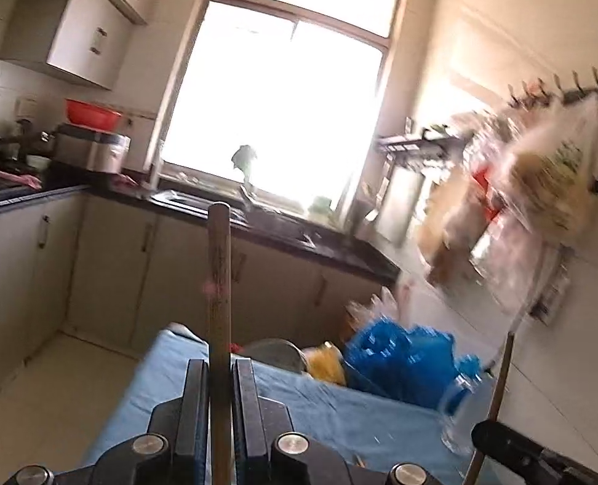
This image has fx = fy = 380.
### What is the depth value of pixel column 155, row 469 (centimetres)?
7 cm.

### In this image, is pixel column 134, row 301 over 320 cm away from the camera? Answer yes or no.
No.

### Give me the direct distance from pixel column 5, row 155 to pixel column 409, row 73. [centimetres]
219 cm.

### How far off is pixel column 5, row 155 from whoever took this picture (centimetres)?
131 cm.

### What's the range from the camera to pixel column 325, row 59 (centimetres)?
207 cm.

### For this image, determine the depth of pixel column 505, row 448. [centimetres]
16 cm.

### Quick check: how far is pixel column 505, row 448 from pixel column 325, row 59 (centimetres)?
225 cm.

### Give me the depth of pixel column 412, row 191. [centimetres]
173 cm.

